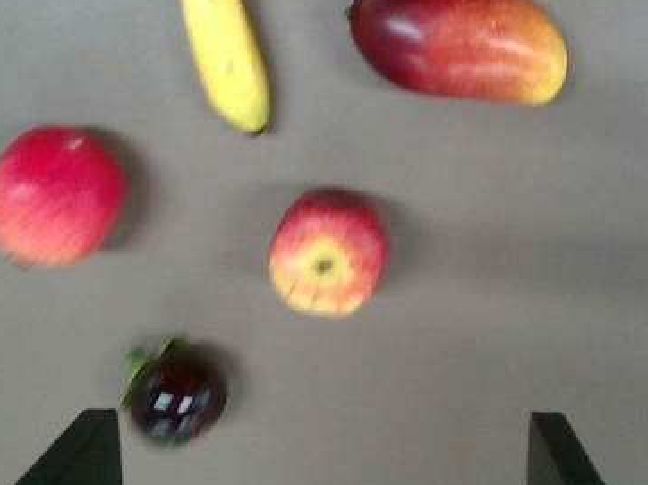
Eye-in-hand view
Input: How far left or right should I steer the arm to line up with the dark fruit near (176, 394) in inches?
Output: left 4.2
Input: Estimate depth: the apple near (332, 242). [inches]
Output: 14.8
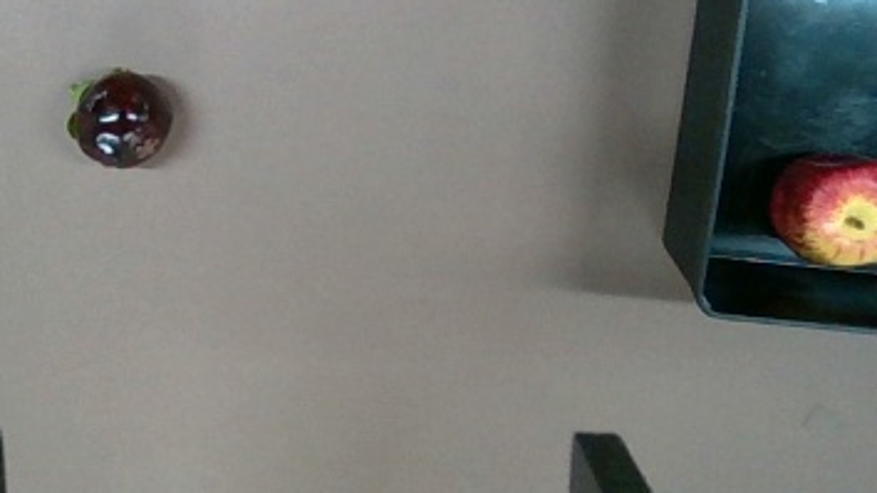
Input: How far left or right should I steer the arm to line up with the small dark fruit near (122, 120) in inches?
Output: left 5.1
Input: Estimate depth: the small dark fruit near (122, 120). [inches]
Output: 23.2
